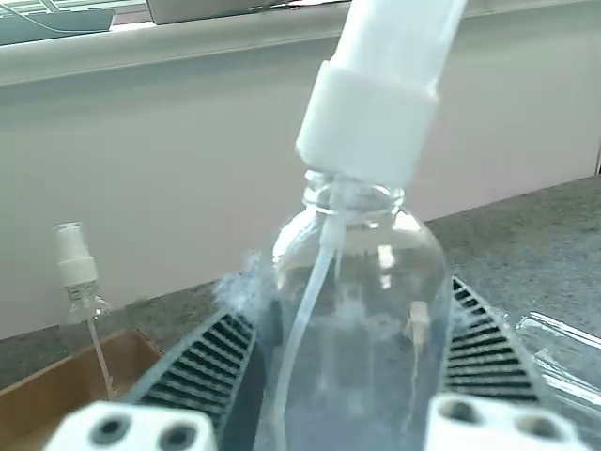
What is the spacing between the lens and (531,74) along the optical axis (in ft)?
1.73

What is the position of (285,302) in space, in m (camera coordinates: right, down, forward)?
(-0.004, 0.019, 0.105)

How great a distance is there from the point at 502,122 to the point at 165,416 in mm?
564

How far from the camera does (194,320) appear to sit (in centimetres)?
41.7

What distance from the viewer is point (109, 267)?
0.45 m

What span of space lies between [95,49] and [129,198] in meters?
0.14

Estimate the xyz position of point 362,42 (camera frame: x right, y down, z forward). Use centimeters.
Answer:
(1.3, -3.8, 8.8)

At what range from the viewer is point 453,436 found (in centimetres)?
6.9

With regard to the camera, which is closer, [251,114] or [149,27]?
[149,27]

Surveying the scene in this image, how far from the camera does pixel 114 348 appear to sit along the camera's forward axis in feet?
0.99

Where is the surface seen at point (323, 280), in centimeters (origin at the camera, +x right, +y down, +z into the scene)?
(0.6, 1.3, 10.1)

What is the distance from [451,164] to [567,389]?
0.32 m

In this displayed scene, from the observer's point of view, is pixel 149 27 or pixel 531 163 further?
pixel 531 163

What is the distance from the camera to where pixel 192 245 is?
0.47m

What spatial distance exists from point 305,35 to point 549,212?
0.36 metres

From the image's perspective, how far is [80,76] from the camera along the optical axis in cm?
38.0

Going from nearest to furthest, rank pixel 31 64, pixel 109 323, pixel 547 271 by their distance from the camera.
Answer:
pixel 109 323 → pixel 31 64 → pixel 547 271

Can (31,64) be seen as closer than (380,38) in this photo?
No

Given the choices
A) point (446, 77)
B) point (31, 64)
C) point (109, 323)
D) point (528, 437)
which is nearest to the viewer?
point (528, 437)

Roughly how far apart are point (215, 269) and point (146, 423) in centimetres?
41.6

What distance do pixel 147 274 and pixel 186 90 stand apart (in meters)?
0.20

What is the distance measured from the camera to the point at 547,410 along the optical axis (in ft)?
0.25

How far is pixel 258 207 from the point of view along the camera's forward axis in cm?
47.6
